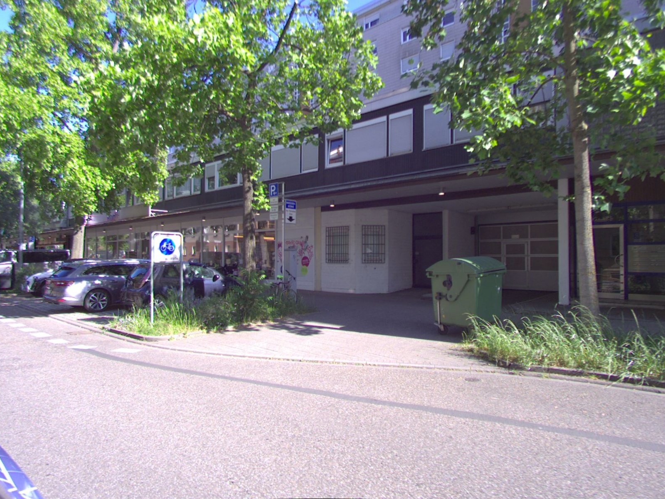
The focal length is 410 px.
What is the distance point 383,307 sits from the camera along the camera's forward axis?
12100 mm

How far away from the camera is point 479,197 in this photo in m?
13.3

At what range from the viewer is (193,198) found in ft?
79.1

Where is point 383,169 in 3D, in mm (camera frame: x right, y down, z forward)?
(1921, -2923, 15556)

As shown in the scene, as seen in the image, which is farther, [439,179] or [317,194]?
[317,194]

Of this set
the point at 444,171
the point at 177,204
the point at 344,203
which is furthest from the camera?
the point at 177,204

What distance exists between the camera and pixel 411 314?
10533 mm

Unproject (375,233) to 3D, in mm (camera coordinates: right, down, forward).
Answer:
(1719, -624, 16548)

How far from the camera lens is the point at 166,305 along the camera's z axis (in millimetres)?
9924

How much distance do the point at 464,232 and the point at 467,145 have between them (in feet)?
39.4

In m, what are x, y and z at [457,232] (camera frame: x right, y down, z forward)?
(5.15, -0.67, 17.23)

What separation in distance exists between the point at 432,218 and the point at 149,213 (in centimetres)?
1595

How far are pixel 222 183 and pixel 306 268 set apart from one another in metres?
9.44

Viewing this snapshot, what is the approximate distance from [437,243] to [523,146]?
857cm

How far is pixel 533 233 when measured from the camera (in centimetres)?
1711

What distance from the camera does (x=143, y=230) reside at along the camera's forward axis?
93.2 feet

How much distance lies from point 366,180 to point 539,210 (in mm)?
7069

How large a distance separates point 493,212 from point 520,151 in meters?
8.85

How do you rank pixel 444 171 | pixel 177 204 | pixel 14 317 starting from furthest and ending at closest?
pixel 177 204, pixel 444 171, pixel 14 317

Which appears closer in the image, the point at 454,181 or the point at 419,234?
the point at 454,181

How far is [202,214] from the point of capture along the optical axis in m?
19.9

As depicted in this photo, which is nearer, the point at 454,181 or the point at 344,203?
the point at 454,181

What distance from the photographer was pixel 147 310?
9702 millimetres
